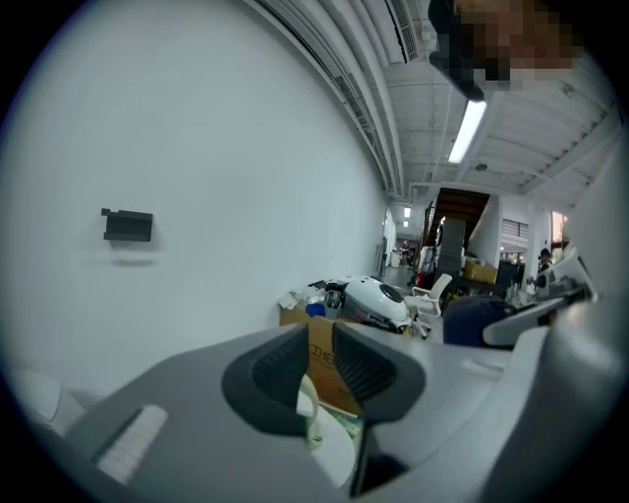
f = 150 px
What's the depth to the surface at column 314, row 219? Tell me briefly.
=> 115 centimetres from the camera.
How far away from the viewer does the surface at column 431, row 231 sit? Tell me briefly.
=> Approximately 341 centimetres.
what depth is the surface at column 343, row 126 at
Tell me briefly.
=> Around 132 centimetres.
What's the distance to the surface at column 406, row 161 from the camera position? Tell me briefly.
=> The camera is 236 centimetres from the surface at column 406, row 161.
